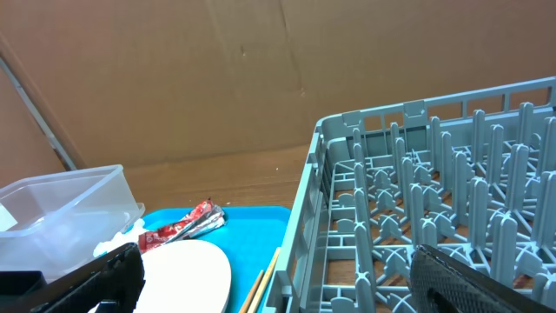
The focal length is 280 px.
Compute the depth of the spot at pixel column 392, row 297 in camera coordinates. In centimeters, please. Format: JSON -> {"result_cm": 24.7}
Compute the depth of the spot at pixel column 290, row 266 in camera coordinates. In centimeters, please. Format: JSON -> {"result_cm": 21.1}
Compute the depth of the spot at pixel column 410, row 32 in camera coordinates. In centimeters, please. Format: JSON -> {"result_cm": 49.4}
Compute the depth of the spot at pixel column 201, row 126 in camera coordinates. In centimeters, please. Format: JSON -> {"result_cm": 70.5}
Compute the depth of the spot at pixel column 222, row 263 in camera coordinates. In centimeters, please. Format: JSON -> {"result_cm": 33.7}
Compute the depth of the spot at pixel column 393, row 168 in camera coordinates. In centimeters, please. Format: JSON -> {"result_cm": 43.4}
